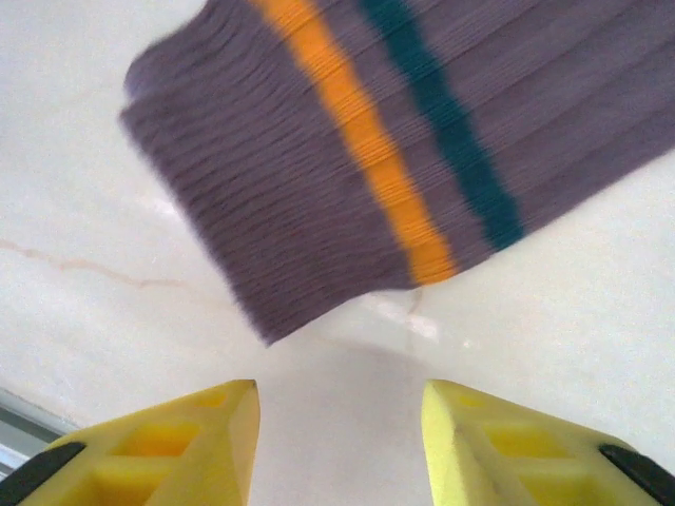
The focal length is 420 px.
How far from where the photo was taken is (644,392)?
122mm

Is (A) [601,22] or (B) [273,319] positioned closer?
(A) [601,22]

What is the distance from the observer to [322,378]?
0.141 metres

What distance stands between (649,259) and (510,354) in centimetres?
4.5

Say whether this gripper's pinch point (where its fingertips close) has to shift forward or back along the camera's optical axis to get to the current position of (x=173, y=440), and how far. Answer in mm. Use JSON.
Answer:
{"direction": "back", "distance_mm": 21}

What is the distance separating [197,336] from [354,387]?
0.189 feet

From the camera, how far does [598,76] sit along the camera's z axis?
99mm

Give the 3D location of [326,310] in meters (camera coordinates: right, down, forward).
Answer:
(-0.003, 0.017, 0.121)

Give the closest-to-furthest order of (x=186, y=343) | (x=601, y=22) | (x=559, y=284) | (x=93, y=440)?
1. (x=93, y=440)
2. (x=601, y=22)
3. (x=559, y=284)
4. (x=186, y=343)

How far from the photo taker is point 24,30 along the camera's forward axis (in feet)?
0.399

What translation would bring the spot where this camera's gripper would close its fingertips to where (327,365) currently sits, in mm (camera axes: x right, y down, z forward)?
(-4, 4, 45)

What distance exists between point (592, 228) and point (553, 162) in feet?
0.071

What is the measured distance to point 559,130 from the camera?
0.104 m

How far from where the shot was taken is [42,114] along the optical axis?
12.9 centimetres

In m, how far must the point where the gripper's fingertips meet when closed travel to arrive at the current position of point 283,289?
0.039

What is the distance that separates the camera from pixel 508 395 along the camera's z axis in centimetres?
13.0

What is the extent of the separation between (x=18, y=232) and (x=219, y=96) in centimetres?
9.6

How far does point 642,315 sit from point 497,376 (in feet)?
0.143

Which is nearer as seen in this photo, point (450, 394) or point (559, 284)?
point (450, 394)

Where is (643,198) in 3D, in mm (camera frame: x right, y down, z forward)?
(79, -14, 105)

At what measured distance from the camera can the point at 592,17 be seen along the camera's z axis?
95mm

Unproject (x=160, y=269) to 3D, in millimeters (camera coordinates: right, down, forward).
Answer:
(-59, 5, 139)

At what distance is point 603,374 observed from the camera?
0.122 m

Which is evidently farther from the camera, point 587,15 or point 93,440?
point 587,15

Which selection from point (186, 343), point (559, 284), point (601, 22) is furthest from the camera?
point (186, 343)

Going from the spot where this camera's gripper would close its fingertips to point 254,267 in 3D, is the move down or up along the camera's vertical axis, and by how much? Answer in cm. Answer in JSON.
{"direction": "up", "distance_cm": 3.0}

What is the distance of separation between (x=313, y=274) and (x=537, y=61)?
79 millimetres
